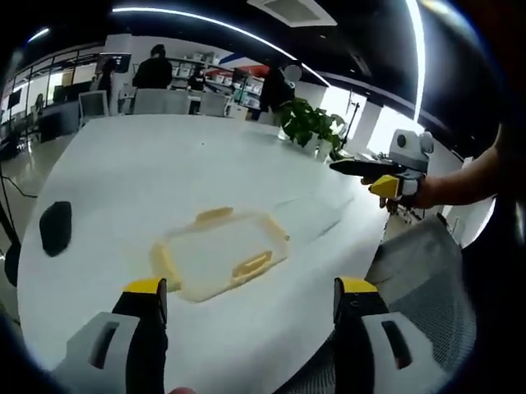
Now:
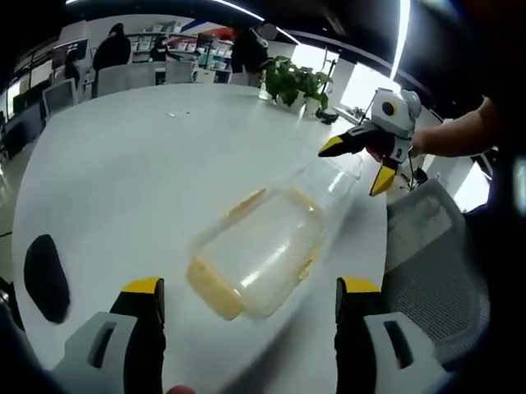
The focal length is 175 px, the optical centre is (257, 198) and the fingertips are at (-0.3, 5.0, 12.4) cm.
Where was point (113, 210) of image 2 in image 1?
[123, 200]
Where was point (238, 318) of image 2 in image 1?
[173, 294]
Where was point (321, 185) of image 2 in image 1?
[300, 217]
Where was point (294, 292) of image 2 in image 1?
[233, 293]
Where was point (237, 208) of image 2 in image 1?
[202, 217]
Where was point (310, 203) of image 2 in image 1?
[277, 230]
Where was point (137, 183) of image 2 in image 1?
[148, 187]
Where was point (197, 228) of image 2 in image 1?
[172, 227]
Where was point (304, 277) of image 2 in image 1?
[242, 282]
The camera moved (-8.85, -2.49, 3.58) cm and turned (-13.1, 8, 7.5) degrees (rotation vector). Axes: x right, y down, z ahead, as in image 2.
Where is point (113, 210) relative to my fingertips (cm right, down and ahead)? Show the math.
Match in image 1: (123, 200)
Lens distortion: too large to triangulate
Estimated depth ≈ 16.2 cm
Right of the camera ≈ -18.2 cm
Down from the camera ≈ 1.5 cm
Offset = (right, down, depth) - fingertips = (-18.2, 1.5, 16.2) - (-0.3, 5.0, 12.4) = (-17.9, -3.5, 3.8) cm
Between the fingers? no
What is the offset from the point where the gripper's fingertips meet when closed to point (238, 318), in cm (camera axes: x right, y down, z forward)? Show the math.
Match in image 1: (173, 294)
Lens distortion: too large to triangulate
Estimated depth ≈ 12.9 cm
Right of the camera ≈ -1.7 cm
Down from the camera ≈ 10.8 cm
Offset = (right, down, depth) - fingertips = (-1.7, 10.8, 12.9) - (-0.3, 5.0, 12.4) = (-1.4, 5.8, 0.5) cm
Between the fingers? no
